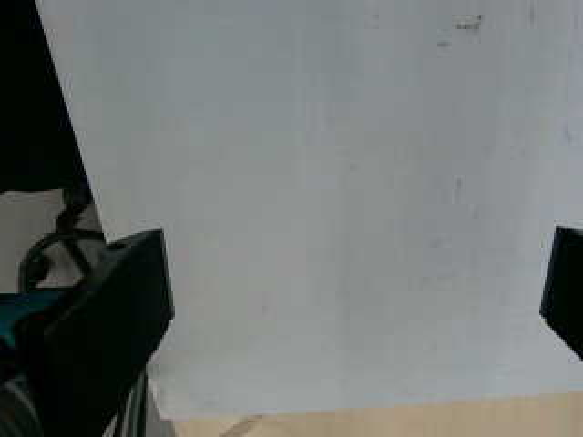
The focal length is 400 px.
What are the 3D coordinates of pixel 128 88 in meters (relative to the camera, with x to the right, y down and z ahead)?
(-0.097, -0.077, 0.240)

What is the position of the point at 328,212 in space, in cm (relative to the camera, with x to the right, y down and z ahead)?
(2.5, -0.4, 26.1)

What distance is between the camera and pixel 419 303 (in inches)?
11.15

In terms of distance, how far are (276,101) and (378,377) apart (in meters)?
0.223

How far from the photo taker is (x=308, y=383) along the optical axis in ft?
1.026

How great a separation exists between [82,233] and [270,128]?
0.763 m

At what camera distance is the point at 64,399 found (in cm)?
6.3

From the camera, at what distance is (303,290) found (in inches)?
11.14

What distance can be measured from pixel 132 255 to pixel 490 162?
232 millimetres

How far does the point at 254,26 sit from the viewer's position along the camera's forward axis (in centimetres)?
22.4

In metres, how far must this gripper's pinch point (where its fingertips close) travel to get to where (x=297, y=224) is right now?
0.154

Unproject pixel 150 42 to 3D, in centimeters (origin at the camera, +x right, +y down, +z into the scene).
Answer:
(-8.1, -10.1, 23.0)

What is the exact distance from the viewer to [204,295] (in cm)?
28.8

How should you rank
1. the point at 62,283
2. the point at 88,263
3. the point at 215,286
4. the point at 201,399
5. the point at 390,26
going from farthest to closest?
the point at 62,283, the point at 88,263, the point at 201,399, the point at 215,286, the point at 390,26

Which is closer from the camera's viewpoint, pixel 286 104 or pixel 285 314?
pixel 286 104

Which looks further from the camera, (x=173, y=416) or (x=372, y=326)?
(x=173, y=416)

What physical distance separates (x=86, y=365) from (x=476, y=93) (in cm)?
24.0

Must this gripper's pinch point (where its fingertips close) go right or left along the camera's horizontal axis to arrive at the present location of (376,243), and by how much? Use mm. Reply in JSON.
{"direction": "right", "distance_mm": 43}

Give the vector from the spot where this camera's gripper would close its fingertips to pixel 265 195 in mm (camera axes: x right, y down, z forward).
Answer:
(-32, -21, 147)

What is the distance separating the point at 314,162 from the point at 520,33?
5.52 inches

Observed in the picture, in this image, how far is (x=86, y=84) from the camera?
0.240 meters

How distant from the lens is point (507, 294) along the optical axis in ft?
0.913

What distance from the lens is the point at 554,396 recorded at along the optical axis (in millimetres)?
328

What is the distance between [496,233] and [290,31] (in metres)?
0.186

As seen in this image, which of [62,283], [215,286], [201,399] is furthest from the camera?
[62,283]

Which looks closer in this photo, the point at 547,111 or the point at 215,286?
the point at 547,111

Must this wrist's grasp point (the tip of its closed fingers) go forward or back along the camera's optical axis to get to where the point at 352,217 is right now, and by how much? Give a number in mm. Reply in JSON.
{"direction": "forward", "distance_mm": 150}
